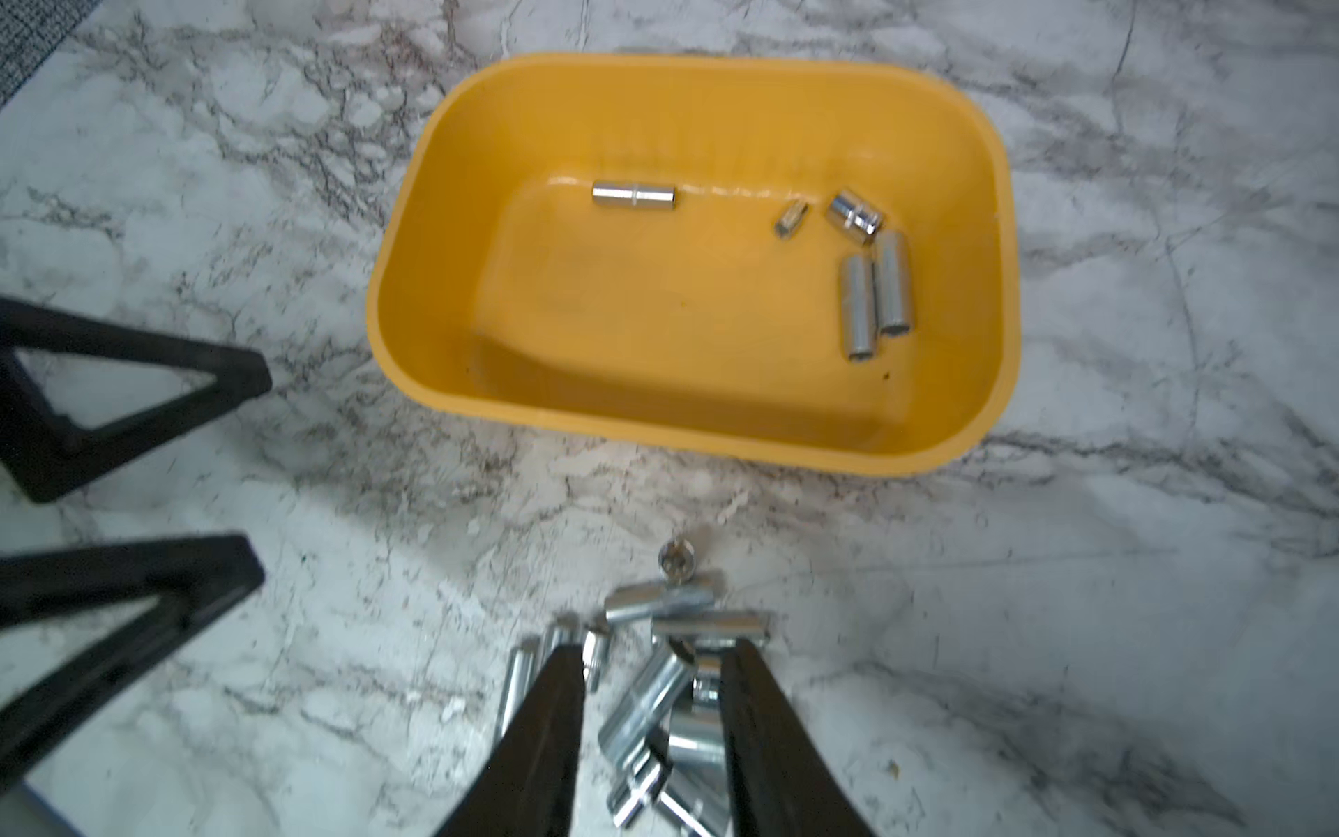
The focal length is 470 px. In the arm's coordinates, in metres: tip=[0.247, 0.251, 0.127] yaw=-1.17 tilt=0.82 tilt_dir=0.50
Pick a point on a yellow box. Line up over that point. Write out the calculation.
Yellow box: at (560, 312)
Where the gripper would land: (681, 633)
Error right in the picture ≈ -0.064 m
Error up in the picture ≈ 0.148 m
Picture right, in the arm's axes = (cos(yaw), sin(yaw)) = (cos(-1.17), sin(-1.17)) = (0.390, -0.921)
Picture up, in the arm's axes = (-sin(yaw), cos(yaw)) = (0.921, 0.390)
Move = error right · picture right + error up · picture up = -0.064 · (0.390, -0.921) + 0.148 · (0.921, 0.390) = (0.111, 0.117) m
New position = tip + move = (0.247, 0.251) + (0.111, 0.117) = (0.358, 0.368) m
Length of the move = √(0.111² + 0.117²) = 0.161 m
Lined up before the move (within 0.02 m)? 0.161 ≥ 0.02, so no
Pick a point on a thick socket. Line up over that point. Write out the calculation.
Thick socket: at (667, 672)
Where the gripper would land: (681, 633)
Error right in the picture ≈ -0.005 m
Error up in the picture ≈ -0.013 m
Picture right, in the arm's axes = (cos(yaw), sin(yaw)) = (cos(-1.17), sin(-1.17)) = (0.390, -0.921)
Picture up, in the arm's axes = (-sin(yaw), cos(yaw)) = (0.921, 0.390)
Move = error right · picture right + error up · picture up = -0.005 · (0.390, -0.921) + (-0.013) · (0.921, 0.390) = (-0.014, 0.000) m
New position = tip + move = (0.247, 0.251) + (-0.014, 0.000) = (0.233, 0.251) m
Length of the move = √((-0.014)² + 0.000²) = 0.014 m
Lined up before the move (within 0.02 m)? 0.014 < 0.02, so yes
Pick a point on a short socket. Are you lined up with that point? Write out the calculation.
Short socket: at (858, 219)
Where the gripper would land: (681, 633)
Error right in the picture ≈ 0.092 m
Error up in the picture ≈ 0.181 m
Picture right, in the arm's axes = (cos(yaw), sin(yaw)) = (cos(-1.17), sin(-1.17)) = (0.390, -0.921)
Picture up, in the arm's axes = (-sin(yaw), cos(yaw)) = (0.921, 0.390)
Move = error right · picture right + error up · picture up = 0.092 · (0.390, -0.921) + 0.181 · (0.921, 0.390) = (0.203, -0.014) m
New position = tip + move = (0.247, 0.251) + (0.203, -0.014) = (0.450, 0.237) m
Length of the move = √(0.203² + (-0.014)²) = 0.203 m
Lined up (within 0.02 m)? 0.203 ≥ 0.02, so no
